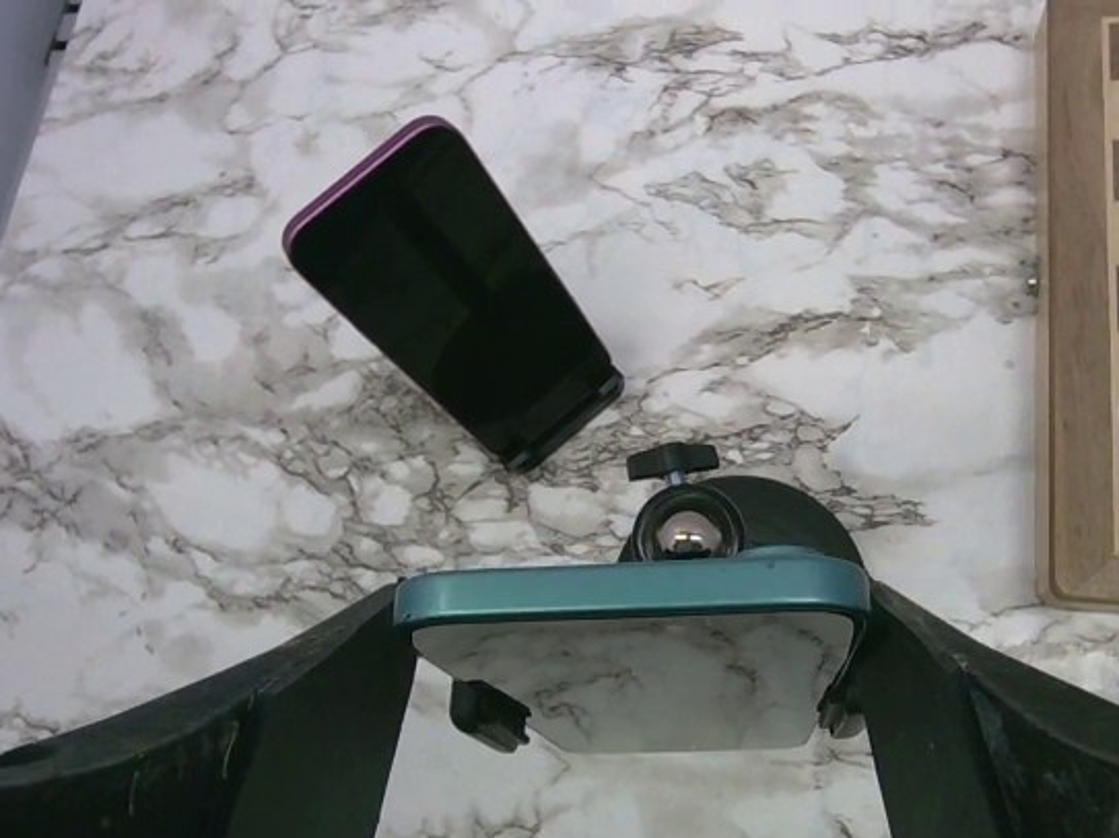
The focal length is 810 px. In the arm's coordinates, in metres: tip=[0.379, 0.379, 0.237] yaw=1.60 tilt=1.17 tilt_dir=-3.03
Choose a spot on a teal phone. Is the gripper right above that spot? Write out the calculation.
Teal phone: pixel (685, 653)
Where the gripper would land: (631, 605)
Offset right in the image ≈ 0.012 m
Offset up in the image ≈ -0.010 m
Image right, in the arm's axes = (cos(yaw), sin(yaw)) = (cos(1.60), sin(1.60)) = (-0.029, 1.000)
Image up, in the arm's axes = (-sin(yaw), cos(yaw)) = (-1.000, -0.029)
Move = offset right · image right + offset up · image up = 0.012 · (-0.029, 1.000) + (-0.010) · (-1.000, -0.029) = (0.010, 0.012) m
Goal = tip + move = (0.379, 0.379) + (0.010, 0.012) = (0.389, 0.391) m
Length of the move = √(0.010² + 0.012²) = 0.016 m
Lined up (within 0.02 m)? 0.016 < 0.02, so yes
